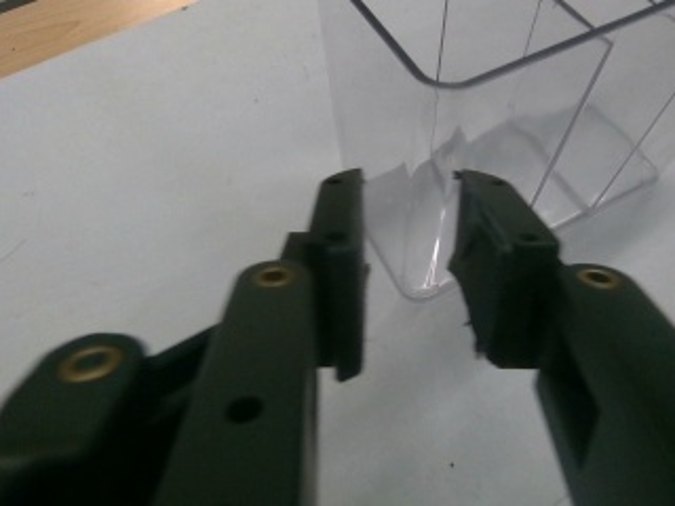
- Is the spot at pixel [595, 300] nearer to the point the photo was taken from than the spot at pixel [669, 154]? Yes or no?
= yes
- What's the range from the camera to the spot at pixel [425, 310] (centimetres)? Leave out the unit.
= 16.6
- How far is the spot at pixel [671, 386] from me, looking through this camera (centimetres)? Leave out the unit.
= 5.4
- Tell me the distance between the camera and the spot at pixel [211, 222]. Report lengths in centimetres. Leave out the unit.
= 19.3
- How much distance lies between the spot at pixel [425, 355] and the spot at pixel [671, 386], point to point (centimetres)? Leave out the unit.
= 10.7
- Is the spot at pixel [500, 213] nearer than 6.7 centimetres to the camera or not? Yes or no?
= no
